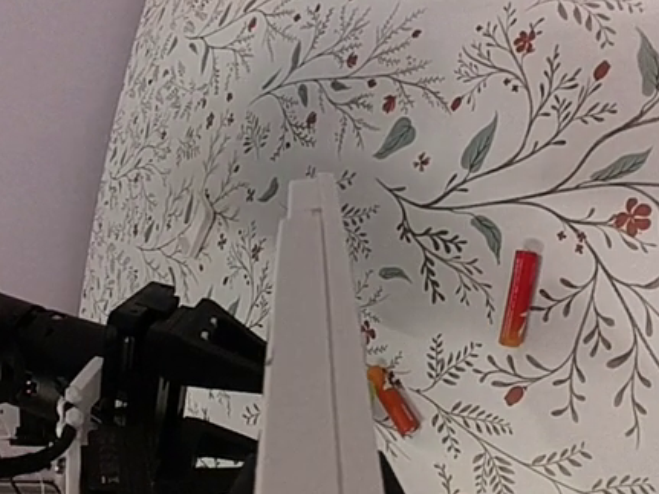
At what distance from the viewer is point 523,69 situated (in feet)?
0.777

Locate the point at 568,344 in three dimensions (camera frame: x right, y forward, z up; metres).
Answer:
(0.102, 0.206, -0.043)

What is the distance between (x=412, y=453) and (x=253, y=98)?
0.319 metres

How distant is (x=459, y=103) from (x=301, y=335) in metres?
0.220

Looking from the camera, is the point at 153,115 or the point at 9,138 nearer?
the point at 153,115

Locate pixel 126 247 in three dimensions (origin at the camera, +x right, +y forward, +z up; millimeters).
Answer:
(-267, 652, -3)

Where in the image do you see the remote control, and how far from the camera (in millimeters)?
[314, 361], 74 millimeters

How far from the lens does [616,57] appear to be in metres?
0.198

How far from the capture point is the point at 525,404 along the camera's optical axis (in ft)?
0.713

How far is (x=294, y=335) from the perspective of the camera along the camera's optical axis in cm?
7.9

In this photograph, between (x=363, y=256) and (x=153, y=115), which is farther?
(x=153, y=115)

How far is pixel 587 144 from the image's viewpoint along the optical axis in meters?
0.208

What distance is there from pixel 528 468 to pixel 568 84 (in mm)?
175

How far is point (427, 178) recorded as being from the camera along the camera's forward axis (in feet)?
0.917

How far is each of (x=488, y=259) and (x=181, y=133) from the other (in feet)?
1.367

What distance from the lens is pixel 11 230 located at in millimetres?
767

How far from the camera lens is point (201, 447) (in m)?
0.265

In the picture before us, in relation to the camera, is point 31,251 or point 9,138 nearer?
point 9,138
